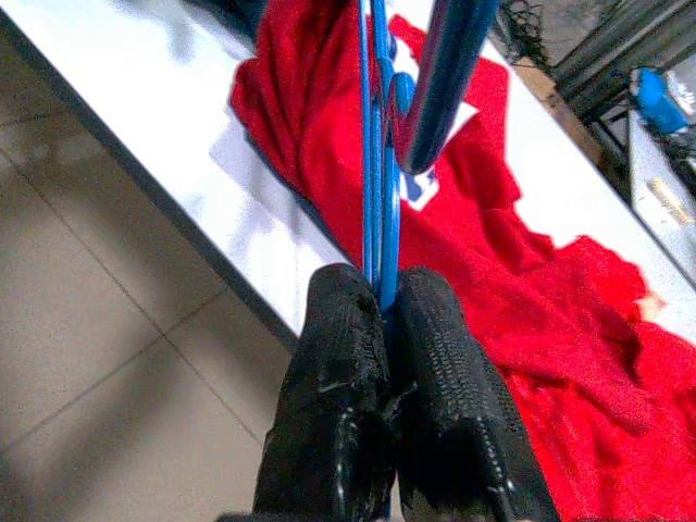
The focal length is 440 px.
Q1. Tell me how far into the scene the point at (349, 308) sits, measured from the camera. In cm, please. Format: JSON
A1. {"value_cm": 7.2}

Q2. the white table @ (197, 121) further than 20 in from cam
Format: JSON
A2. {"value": false}

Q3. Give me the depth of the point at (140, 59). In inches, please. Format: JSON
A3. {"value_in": 9.9}

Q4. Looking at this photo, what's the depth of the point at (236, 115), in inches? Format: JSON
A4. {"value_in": 10.8}

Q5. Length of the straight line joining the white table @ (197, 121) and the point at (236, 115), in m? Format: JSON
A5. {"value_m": 0.029}

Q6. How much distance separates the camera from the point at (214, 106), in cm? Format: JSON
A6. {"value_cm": 26.8}

